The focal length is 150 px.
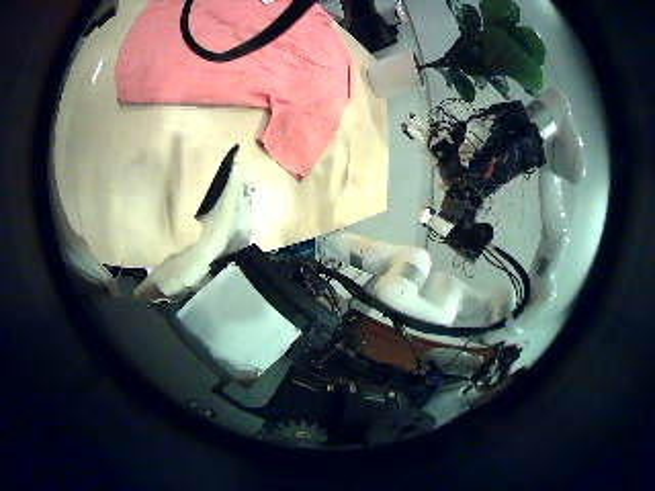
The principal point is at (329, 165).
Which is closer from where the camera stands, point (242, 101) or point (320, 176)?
point (242, 101)

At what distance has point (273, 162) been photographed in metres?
0.33

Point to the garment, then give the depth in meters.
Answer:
[236, 62], 0.246 meters

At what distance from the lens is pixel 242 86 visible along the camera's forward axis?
0.26 meters

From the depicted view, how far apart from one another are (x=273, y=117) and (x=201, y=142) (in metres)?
0.14

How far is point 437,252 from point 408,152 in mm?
778

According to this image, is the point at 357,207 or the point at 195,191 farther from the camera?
the point at 357,207

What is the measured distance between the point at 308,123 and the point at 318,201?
208mm

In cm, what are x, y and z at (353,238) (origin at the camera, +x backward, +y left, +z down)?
(-43.2, -6.9, 21.6)

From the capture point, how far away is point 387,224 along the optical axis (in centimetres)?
115.0

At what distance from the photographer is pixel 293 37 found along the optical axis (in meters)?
0.34

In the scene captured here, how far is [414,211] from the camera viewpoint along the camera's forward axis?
102.1 centimetres

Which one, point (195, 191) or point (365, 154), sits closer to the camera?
point (195, 191)

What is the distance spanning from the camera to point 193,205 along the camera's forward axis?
207 millimetres

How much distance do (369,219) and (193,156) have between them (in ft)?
4.22

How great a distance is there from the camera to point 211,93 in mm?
221

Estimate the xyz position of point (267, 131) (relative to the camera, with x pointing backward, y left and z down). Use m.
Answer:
(-0.278, 0.119, -0.064)

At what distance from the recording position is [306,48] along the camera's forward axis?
1.196ft
